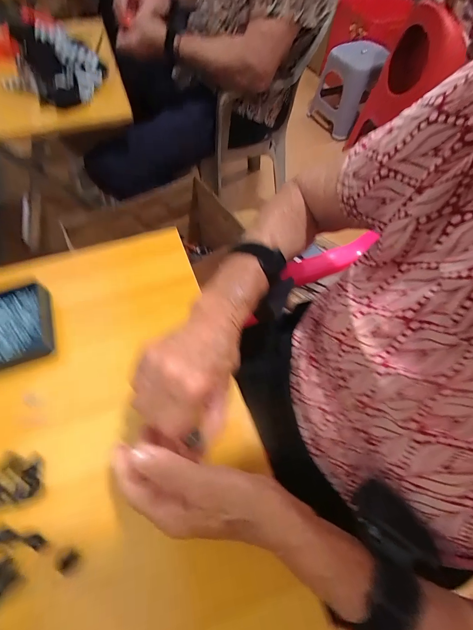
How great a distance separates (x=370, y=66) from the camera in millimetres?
1392

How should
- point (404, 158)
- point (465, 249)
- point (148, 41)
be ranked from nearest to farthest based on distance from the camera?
point (465, 249), point (404, 158), point (148, 41)

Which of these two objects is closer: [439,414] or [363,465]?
[439,414]

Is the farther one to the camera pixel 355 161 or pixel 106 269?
pixel 106 269

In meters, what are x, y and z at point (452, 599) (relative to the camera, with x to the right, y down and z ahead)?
(0.151, 0.199, 0.207)

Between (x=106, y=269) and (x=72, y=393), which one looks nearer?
(x=72, y=393)

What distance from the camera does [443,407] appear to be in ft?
0.705

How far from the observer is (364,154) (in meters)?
0.281

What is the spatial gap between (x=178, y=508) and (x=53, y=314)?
299 millimetres

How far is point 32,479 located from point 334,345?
337 millimetres

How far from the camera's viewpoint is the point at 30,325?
1.234 feet

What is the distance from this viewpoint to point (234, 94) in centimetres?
74.6

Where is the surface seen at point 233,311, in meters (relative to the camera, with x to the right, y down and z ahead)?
(-0.003, -0.003, 0.295)

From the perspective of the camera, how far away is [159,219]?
91.7cm

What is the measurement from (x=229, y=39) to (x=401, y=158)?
693mm

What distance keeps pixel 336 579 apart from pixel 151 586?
6.59 inches

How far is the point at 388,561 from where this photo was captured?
226 mm

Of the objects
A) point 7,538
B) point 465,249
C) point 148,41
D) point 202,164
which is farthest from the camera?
point 202,164

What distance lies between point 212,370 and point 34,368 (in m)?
0.242

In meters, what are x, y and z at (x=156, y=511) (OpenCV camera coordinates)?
(-0.061, 0.152, 0.228)

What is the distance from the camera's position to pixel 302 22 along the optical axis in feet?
2.186

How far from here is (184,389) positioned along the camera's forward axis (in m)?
0.237

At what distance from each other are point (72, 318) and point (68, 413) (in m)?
0.126
